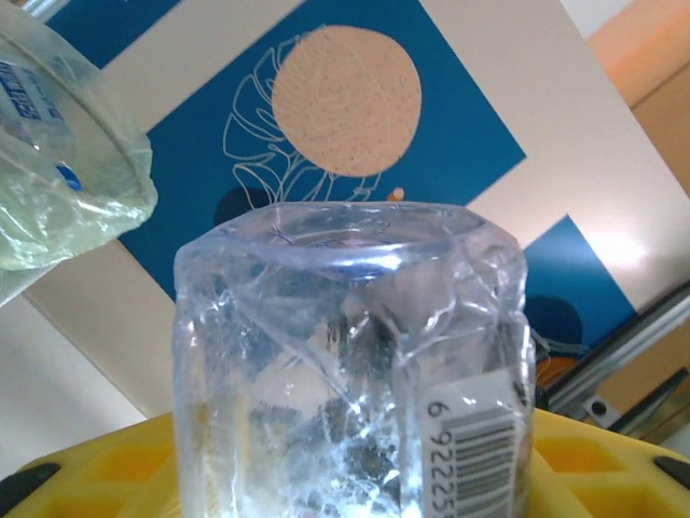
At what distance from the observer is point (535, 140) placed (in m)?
0.701

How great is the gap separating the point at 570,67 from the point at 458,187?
26.5cm

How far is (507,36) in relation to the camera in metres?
0.674

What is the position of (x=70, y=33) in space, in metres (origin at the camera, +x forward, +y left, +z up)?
(0.637, 0.418, 0.340)

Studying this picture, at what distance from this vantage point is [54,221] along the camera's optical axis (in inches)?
12.67

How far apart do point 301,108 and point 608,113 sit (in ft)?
1.673

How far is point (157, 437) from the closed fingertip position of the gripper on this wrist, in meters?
0.040

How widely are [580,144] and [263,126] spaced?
52.6cm

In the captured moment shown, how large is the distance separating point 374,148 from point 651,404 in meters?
0.540

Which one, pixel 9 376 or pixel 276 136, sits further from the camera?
pixel 276 136

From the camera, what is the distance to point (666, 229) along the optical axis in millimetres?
735

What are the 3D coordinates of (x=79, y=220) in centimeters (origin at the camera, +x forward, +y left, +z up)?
(33.3, 21.1, 3.0)

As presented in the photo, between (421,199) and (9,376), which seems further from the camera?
(421,199)

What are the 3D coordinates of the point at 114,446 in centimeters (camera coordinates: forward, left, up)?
(6.9, 3.8, -3.1)

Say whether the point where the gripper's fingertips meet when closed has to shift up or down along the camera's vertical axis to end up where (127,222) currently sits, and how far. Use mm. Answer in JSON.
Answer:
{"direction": "up", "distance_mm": 68}

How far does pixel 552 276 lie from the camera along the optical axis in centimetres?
73.6

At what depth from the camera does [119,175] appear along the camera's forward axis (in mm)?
476

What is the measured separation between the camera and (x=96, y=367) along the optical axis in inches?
25.27

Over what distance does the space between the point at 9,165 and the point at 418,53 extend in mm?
582

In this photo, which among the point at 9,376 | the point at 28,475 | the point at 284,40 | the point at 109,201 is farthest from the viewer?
the point at 284,40

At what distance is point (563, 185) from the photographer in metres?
0.714

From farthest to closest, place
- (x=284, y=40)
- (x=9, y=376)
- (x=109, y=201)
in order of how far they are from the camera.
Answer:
1. (x=284, y=40)
2. (x=9, y=376)
3. (x=109, y=201)

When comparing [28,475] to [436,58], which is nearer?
[28,475]

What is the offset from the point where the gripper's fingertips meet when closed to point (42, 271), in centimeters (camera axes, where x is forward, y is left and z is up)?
(31.2, 29.4, 2.2)

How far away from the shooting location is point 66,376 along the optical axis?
0.578 meters

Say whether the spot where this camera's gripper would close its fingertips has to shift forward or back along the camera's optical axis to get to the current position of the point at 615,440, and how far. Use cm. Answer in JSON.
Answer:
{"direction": "back", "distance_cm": 2.5}

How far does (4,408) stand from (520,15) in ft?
2.914
